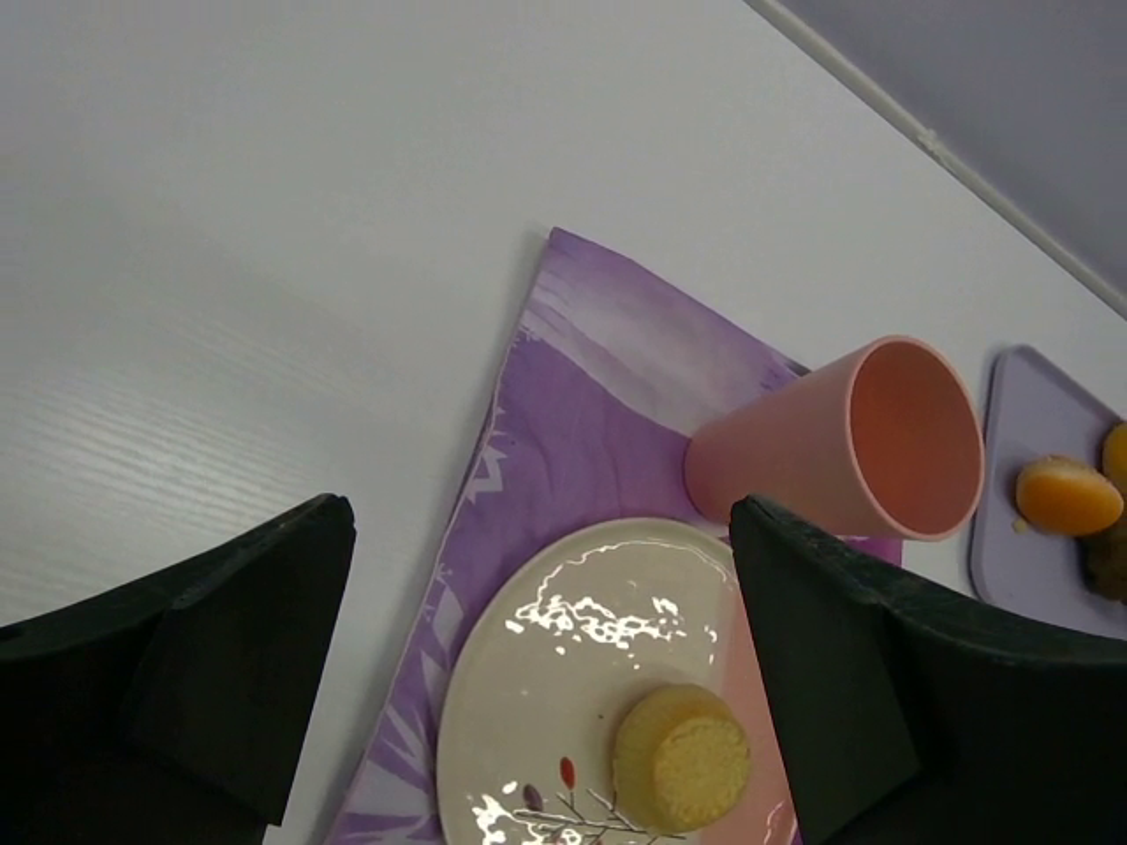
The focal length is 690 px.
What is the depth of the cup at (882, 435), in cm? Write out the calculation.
Actual size: about 12.7 cm
Edge pixels: (707, 425), (981, 442)
Size in pixels = sqrt((981 - 707)^2 + (442 - 425)^2) = 275 px
Distance from the camera = focal length * actual size / size in pixels = 690 * 12.7 / 275 = 31.9 cm
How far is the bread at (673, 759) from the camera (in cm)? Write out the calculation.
Actual size: about 6.2 cm
Edge pixels: (613, 759), (749, 759)
Size in pixels = 749 - 613 = 136 px
Distance from the camera = focal length * actual size / size in pixels = 690 * 6.2 / 136 = 31.5 cm
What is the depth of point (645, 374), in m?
0.38
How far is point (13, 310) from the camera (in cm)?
25.9
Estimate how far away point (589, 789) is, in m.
0.32
